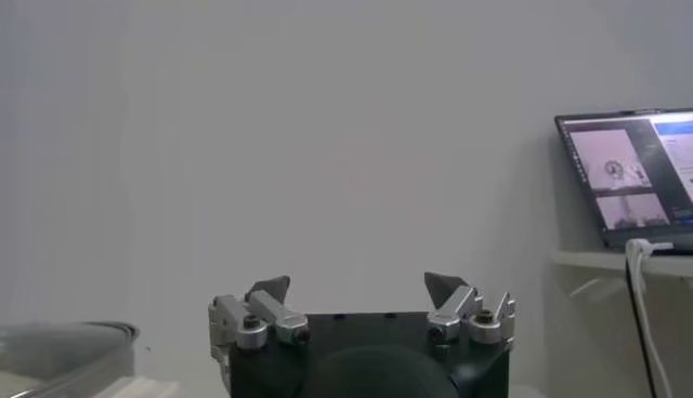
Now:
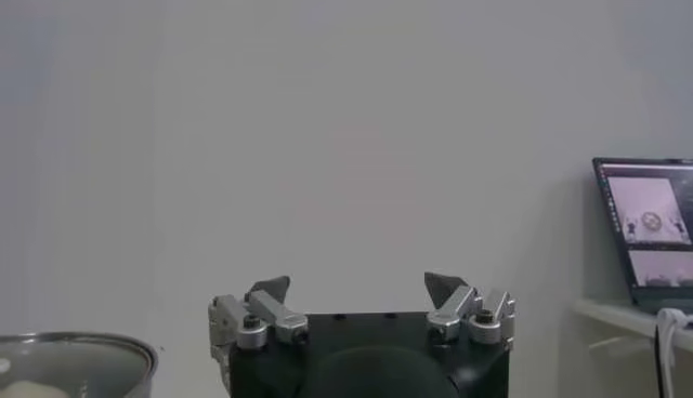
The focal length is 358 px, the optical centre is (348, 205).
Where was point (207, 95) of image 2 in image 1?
[172, 86]
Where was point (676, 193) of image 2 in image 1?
[633, 141]
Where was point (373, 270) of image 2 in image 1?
[355, 244]
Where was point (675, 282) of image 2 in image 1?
[641, 223]
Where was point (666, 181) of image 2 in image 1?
[623, 131]
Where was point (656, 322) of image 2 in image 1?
[626, 255]
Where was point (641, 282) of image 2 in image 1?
[610, 226]
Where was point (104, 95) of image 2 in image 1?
[64, 95]
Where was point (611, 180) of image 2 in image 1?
[573, 135]
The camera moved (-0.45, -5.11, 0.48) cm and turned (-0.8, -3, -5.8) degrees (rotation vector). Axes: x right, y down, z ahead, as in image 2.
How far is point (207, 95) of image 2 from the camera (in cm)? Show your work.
Same point in image 1: (172, 86)
Lens distortion: small
Corrected for the turn = (172, 86) rotated by (0.8, 3, 5.8) degrees = (207, 67)
Parallax in y = 67 - 95 = -28 px
Pixels from centre = 67 - 205 = -138 px
Depth = (focal length * move down - pixels from centre * move ahead) / parallax = (358 * (-5.11) - (-138) * 0.48) / (-28) = (-1829.38 - (-66.24)) / (-28) = -1763.14 / (-28) = 63.0 cm
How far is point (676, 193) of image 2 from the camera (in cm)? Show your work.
Same point in image 1: (633, 141)
Lens distortion: small
Corrected for the turn = (633, 141) rotated by (0.8, 3, 5.8) degrees = (671, 164)
Parallax in y = 164 - 193 = -29 px
Pixels from centre = 164 - 205 = -41 px
Depth = (focal length * move down - pixels from centre * move ahead) / parallax = (358 * (-5.11) - (-41) * 0.48) / (-29) = (-1829.38 - (-19.68)) / (-29) = -1809.7 / (-29) = 62.4 cm
